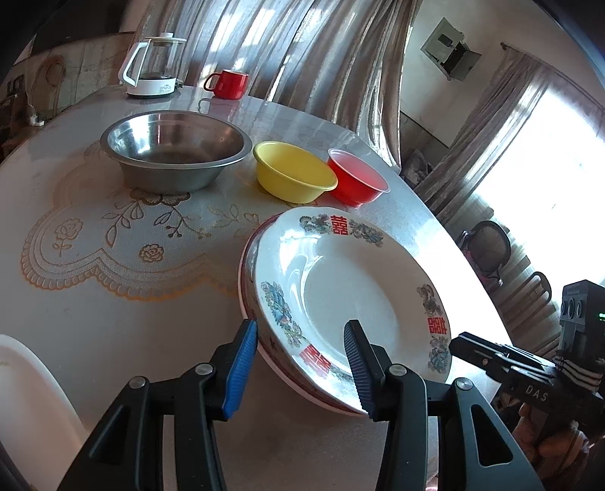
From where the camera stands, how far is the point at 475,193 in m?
1.77

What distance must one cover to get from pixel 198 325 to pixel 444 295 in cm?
34.3

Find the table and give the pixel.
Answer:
[95,321]

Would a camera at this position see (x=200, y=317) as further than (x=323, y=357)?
Yes

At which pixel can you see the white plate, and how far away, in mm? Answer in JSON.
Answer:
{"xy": [352, 287], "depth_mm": 217}

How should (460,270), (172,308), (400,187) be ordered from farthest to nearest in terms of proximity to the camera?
1. (400,187)
2. (460,270)
3. (172,308)

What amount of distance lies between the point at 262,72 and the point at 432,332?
1.87 m

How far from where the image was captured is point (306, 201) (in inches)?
11.16

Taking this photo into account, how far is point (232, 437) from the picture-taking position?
10.6 centimetres

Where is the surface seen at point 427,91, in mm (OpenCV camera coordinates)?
(1373, -1863, 1711)

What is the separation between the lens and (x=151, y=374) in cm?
10.9

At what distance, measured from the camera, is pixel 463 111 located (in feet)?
5.63

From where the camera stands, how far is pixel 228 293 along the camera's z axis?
171 mm

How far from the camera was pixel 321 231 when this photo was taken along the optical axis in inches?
8.62

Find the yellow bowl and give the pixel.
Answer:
(293, 172)

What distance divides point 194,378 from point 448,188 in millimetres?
2551

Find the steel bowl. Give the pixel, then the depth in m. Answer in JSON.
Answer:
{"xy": [176, 151], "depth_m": 0.235}

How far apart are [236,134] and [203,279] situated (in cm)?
18.7

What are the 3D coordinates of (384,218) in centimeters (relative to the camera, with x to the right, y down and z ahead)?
(14.6, -7.9, 38.1)

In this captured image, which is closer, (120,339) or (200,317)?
(120,339)

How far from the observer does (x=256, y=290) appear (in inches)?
5.15
